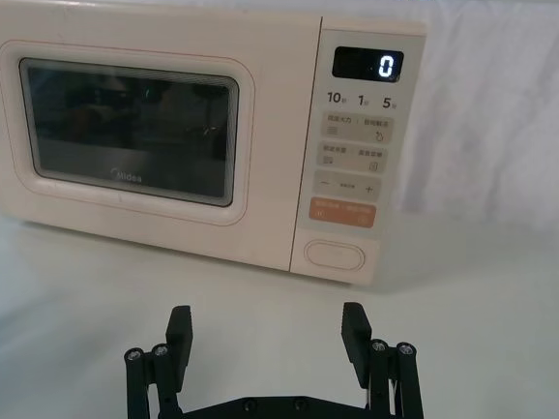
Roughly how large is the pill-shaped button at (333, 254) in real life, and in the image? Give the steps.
Real span ≈ 5.7 cm
Edge pixels: (304, 251), (365, 259)
Span in the image = √((365 − 304)² + (259 − 251)²) = 62 px
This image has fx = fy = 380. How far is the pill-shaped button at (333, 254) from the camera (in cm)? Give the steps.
Distance from the camera = focal length × real span ÷ span in the image = 380 × 5.7 ÷ 62 = 34.9 cm
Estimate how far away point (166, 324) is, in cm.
32.3
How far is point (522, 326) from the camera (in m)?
0.355
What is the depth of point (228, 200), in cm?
37.3
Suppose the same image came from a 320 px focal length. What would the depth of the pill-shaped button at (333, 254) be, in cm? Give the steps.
Distance from the camera = focal length × real span ÷ span in the image = 320 × 5.7 ÷ 62 = 29.4 cm
